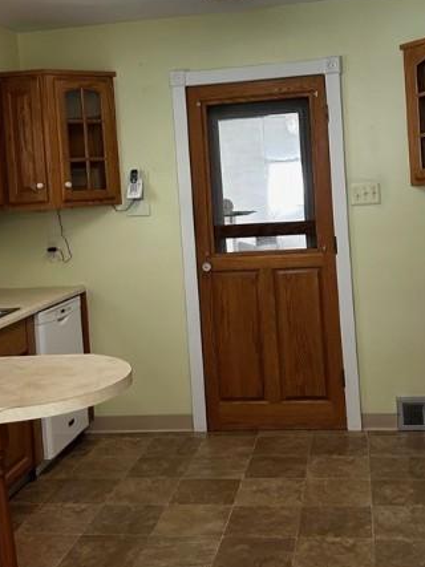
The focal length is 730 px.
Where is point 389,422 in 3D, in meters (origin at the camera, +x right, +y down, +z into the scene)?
(1.03, 0.80, 4.31)

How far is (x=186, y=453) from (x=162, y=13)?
252 cm

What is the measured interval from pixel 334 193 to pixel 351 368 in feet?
3.35

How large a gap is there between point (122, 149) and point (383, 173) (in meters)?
1.56

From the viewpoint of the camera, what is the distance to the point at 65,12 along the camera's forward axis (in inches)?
157

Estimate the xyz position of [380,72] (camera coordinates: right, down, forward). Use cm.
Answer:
(96, -120, 404)

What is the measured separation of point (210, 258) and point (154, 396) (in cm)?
92

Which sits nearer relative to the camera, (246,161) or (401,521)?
(401,521)

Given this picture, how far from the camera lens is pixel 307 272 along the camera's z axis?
4.26 metres

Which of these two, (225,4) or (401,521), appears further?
(225,4)

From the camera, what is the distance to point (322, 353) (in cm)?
432

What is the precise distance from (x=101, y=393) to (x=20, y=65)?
3.06m

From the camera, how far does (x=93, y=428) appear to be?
182 inches

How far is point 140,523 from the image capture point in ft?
11.0

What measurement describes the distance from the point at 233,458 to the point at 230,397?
49cm

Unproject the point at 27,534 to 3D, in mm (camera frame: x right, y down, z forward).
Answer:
(-804, 1080, 3308)

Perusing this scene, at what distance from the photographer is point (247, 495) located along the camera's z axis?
3.56 meters

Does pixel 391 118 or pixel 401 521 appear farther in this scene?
pixel 391 118

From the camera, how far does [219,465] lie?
3969mm

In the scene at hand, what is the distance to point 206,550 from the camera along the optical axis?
10.1ft

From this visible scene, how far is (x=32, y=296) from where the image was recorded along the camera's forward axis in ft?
13.5
